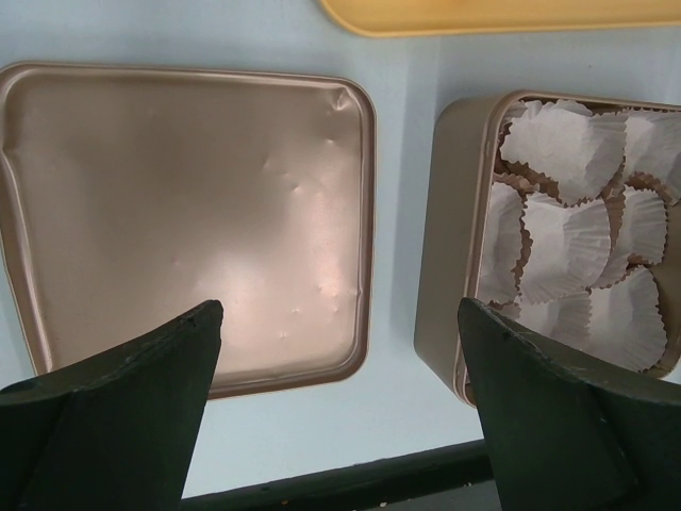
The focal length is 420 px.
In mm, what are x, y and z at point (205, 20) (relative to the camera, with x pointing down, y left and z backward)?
(-118, 68, -204)

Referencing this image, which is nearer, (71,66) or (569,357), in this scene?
(569,357)

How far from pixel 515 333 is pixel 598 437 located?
0.040 meters

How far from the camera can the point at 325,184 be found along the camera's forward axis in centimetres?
24.3

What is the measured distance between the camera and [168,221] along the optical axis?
223mm

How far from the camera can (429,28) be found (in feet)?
0.770

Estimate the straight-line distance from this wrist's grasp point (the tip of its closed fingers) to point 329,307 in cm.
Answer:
11.6

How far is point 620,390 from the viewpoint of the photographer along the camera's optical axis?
6.8cm

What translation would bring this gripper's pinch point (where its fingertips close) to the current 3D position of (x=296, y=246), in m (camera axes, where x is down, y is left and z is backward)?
(-0.025, 0.027, -0.098)

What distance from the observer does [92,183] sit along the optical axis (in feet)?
0.682

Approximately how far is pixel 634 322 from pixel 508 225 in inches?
5.68

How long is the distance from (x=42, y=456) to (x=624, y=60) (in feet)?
1.194

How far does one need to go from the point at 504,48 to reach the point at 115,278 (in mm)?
265

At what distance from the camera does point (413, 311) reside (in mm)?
286

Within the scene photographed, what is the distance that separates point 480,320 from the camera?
0.412 ft

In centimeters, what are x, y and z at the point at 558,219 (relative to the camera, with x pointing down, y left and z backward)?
(-2.7, -14.5, -28.0)

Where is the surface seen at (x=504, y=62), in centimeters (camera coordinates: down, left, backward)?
(-12.3, -10.0, -25.7)

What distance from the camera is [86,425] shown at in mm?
71

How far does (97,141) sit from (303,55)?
0.373ft

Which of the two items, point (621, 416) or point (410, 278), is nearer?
point (621, 416)

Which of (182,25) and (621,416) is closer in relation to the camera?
(621,416)

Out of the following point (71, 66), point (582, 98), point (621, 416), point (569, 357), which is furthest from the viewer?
point (582, 98)

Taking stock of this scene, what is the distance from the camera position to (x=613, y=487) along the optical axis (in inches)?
2.65

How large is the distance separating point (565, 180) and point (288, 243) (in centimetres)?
18.6

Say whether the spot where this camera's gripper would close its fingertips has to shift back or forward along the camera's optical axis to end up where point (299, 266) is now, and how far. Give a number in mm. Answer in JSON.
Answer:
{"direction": "forward", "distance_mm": 102}

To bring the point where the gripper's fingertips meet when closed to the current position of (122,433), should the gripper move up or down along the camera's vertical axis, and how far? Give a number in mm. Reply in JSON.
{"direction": "down", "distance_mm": 17}

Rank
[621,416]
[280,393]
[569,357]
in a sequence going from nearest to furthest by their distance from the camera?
[621,416], [569,357], [280,393]
